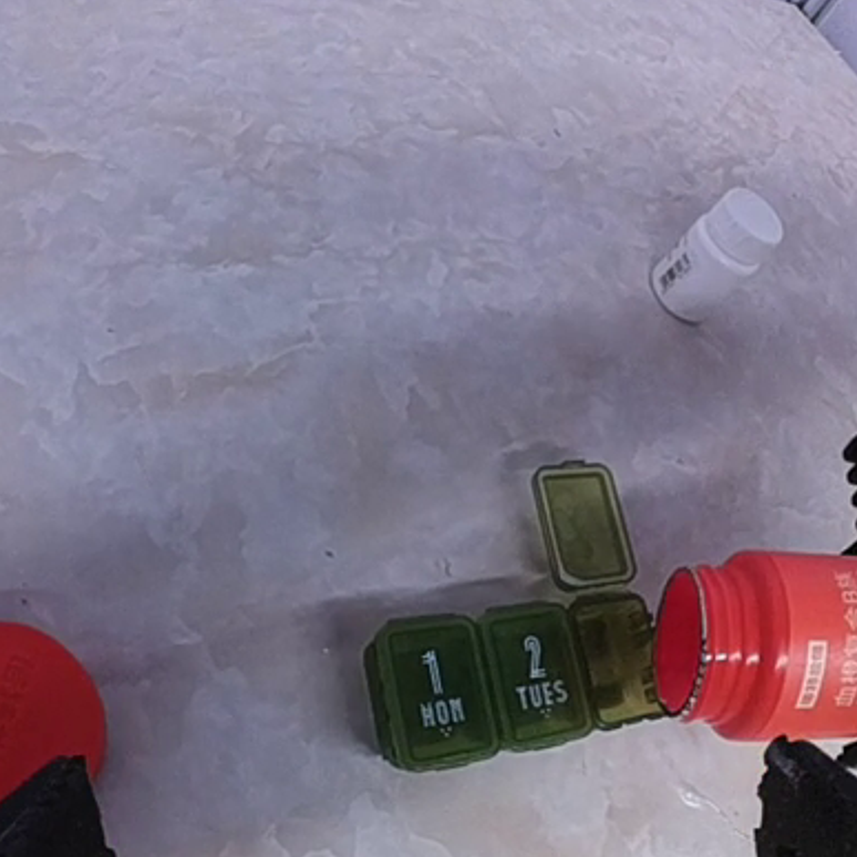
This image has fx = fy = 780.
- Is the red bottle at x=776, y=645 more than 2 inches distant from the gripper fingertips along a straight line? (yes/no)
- yes
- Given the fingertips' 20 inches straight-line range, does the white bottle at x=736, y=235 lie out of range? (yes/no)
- no
